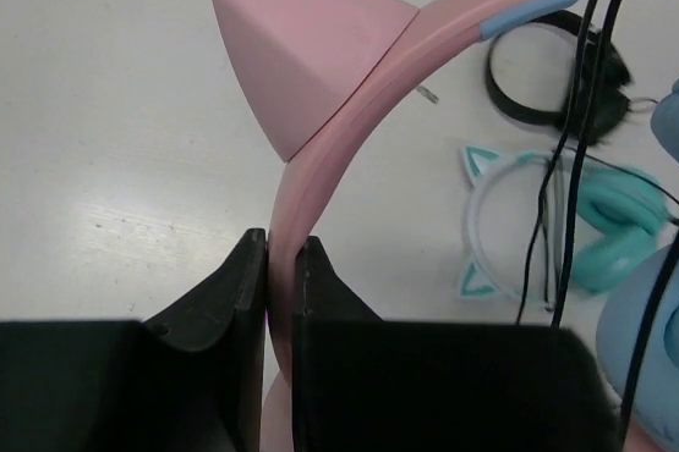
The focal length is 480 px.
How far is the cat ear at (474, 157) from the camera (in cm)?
51.1
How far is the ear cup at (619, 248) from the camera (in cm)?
46.3
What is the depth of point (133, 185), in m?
0.512
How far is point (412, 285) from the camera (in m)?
0.514
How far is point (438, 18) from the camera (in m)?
0.104
